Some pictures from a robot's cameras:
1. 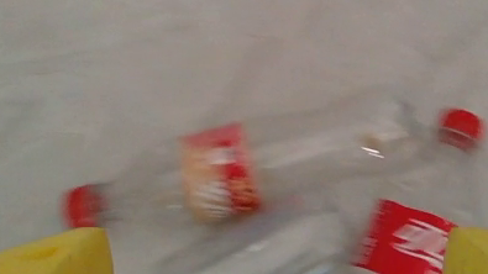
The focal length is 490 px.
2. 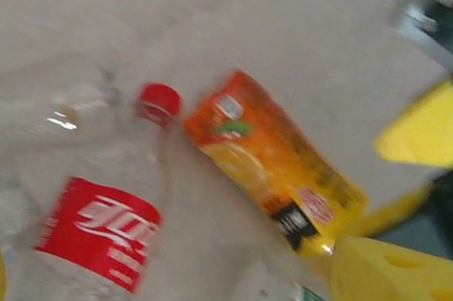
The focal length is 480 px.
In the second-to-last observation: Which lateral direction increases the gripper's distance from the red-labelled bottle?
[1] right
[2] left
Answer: 2
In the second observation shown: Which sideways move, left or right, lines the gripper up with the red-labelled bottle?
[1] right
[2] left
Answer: 2
